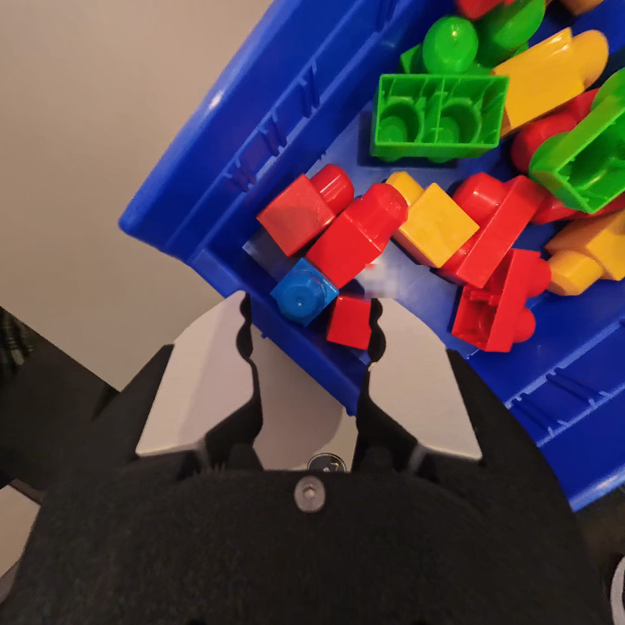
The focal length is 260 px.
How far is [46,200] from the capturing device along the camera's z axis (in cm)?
19.1

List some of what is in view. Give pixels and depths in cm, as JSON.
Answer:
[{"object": "small red cube block", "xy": [350, 321], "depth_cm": 17.0}, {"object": "glossy blue plastic bin", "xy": [216, 189], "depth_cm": 11.6}]

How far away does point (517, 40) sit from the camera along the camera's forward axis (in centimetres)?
12.8

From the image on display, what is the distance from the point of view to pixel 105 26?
0.165m

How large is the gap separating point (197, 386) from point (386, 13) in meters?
0.167

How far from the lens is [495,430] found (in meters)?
0.065

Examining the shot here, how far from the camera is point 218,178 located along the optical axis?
11.3 cm

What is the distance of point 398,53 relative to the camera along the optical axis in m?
0.147

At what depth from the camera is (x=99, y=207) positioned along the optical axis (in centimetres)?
19.0

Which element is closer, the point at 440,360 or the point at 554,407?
the point at 440,360

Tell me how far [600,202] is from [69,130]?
31.7 cm

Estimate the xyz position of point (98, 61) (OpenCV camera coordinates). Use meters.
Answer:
(-0.138, -0.162, 0.169)

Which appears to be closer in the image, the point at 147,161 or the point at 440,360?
the point at 440,360

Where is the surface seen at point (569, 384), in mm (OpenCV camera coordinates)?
(139, 39, 142)

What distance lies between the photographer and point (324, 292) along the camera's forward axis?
147 mm

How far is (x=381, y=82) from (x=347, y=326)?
13.2cm

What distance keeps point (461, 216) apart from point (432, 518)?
15.6 cm

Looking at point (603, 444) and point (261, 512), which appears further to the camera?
point (603, 444)
